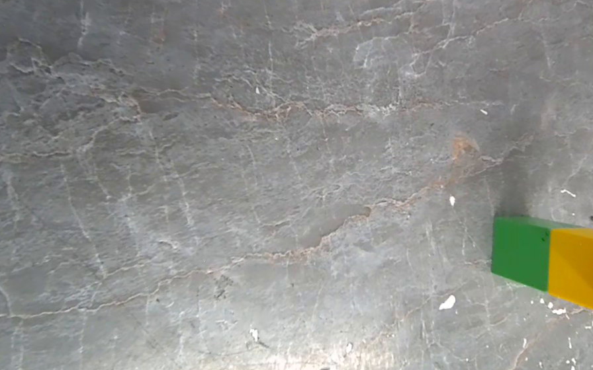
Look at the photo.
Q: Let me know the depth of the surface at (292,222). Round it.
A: about 21 cm
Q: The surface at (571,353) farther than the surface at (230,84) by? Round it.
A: about 10 cm
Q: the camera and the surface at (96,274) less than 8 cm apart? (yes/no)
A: no
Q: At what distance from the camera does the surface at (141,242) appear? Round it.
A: about 18 cm
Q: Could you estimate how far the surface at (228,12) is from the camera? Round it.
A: about 19 cm
